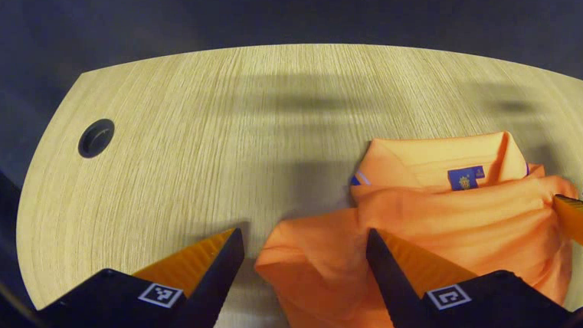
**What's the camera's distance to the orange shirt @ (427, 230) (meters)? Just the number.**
0.175

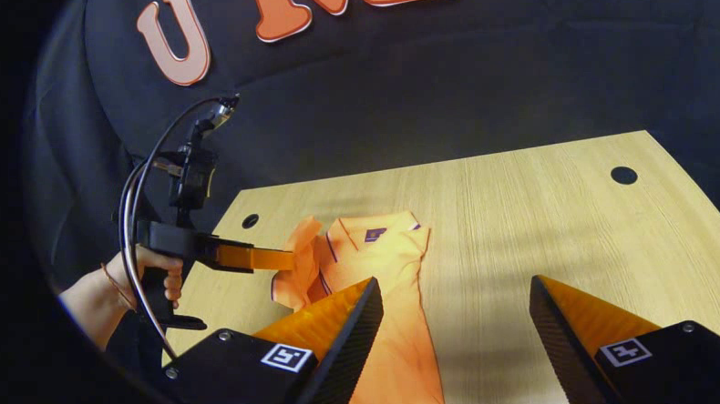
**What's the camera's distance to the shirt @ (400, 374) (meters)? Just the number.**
0.288

